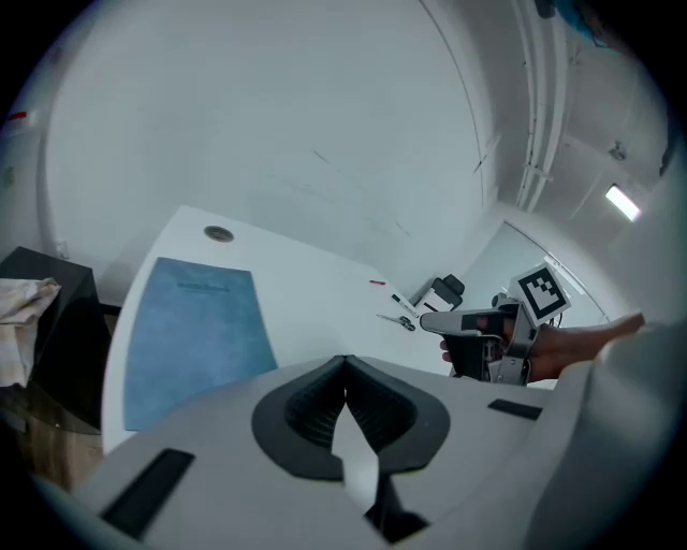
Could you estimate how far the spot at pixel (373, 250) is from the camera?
1.13 m

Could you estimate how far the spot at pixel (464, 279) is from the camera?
2.21 m

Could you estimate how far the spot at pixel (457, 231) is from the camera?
1.71 m

